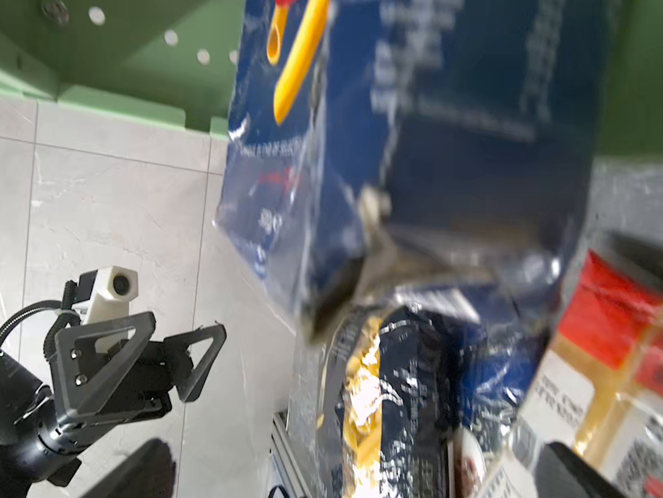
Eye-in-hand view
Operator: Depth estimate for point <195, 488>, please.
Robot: 74.9 cm
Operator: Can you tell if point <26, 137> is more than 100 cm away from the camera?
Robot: no
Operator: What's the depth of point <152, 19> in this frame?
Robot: 18.2 cm
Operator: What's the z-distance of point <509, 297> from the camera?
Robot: 8.2 cm
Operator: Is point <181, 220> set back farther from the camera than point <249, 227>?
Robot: yes
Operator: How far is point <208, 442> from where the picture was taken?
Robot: 74.7 cm
